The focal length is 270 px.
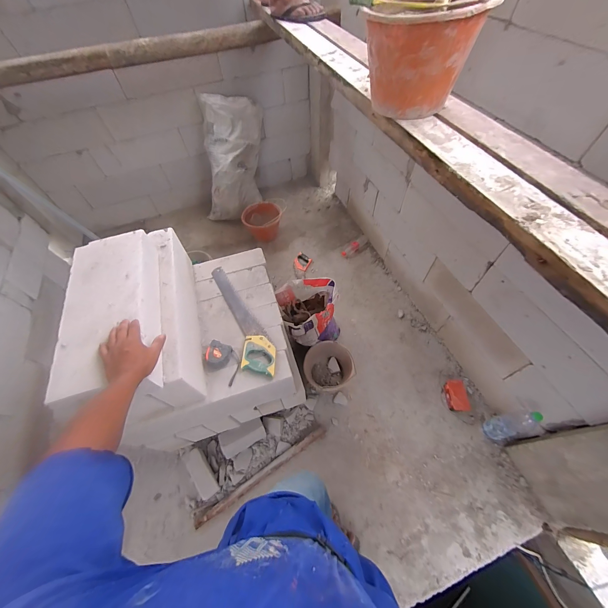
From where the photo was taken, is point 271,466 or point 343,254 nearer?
point 271,466

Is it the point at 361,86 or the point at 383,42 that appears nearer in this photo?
the point at 383,42

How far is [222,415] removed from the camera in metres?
0.977

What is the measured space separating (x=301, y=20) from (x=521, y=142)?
1.127 metres

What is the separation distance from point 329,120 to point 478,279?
1.555 m

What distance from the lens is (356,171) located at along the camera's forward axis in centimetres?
186.3

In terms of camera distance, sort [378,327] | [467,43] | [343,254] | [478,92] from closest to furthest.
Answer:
[467,43] → [478,92] → [378,327] → [343,254]

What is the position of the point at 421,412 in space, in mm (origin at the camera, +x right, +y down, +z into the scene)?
(586, 538, 1328)

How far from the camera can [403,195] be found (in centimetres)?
145.1

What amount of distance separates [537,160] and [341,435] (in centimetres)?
121.0

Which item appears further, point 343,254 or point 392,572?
point 343,254

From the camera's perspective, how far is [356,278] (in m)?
1.856

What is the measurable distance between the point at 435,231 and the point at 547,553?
154.4 cm

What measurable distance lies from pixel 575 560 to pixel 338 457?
1022 mm

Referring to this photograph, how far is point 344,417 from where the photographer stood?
4.370 ft

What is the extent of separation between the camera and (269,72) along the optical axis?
1752 millimetres

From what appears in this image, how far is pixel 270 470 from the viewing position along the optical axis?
120.6cm

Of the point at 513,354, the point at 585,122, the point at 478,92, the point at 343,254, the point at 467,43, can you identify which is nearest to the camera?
the point at 467,43

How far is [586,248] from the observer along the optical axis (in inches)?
16.74

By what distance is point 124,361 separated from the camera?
548 mm

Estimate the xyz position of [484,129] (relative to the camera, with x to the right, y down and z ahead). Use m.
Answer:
(0.422, -0.408, 0.625)

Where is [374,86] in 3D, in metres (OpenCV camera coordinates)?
(0.175, -0.537, 0.662)

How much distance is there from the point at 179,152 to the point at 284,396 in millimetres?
1939
